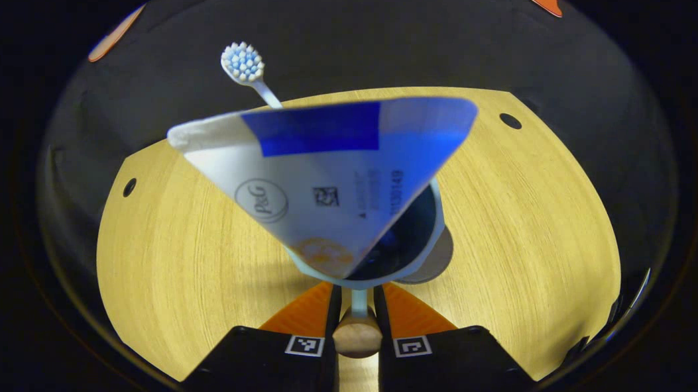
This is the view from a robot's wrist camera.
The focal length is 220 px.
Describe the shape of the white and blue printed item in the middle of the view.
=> It looks roughly like a triangle pointing downward, with a wide curved top edge.
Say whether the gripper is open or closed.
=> The gripper is closed or nearly closed, with its fingers around a pale handle-like piece.
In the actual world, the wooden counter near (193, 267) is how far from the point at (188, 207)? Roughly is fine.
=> 12 centimeters
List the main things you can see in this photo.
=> There is a toothbrush, a white and blue package with printing on it, a pale-rimmed dark container, a wooden surface and a gripper with orange fingers.
